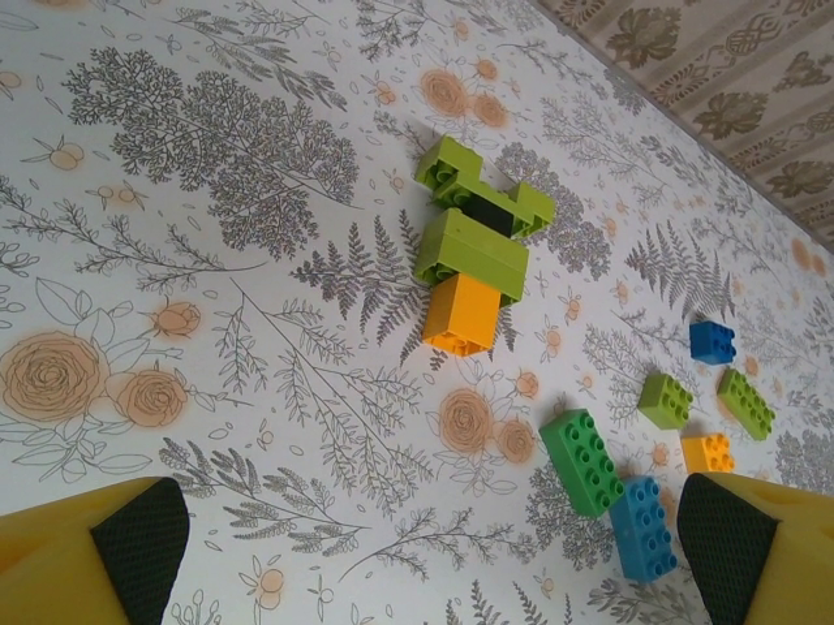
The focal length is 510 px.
Query: With the gripper camera fixed, should the small lime brick at <666, 399> be shifted right or left to centre it horizontally?
Result: left
Query: Which lies at a greater distance from the gripper's fingertips, the long blue brick at <643, 526> or the green toy block at <474, 242>?
Result: the long blue brick
Query: Camera directions only: what left/right, up/down and forward/back move takes the green toy block at <474, 242> to the small blue brick at <712, 341>? [centimeters] A rough figure will do.
Result: 22 centimeters right, 7 centimeters down, 12 centimeters forward
Query: With the long dark green brick at <581, 460> as the fixed target, is the green toy block at <474, 242> moved down or up in the image?
Result: down
Query: If the robot picked up the long dark green brick at <581, 460>, which horizontal direction would it need to carry it to reach the small blue brick at <712, 341>?
Result: right
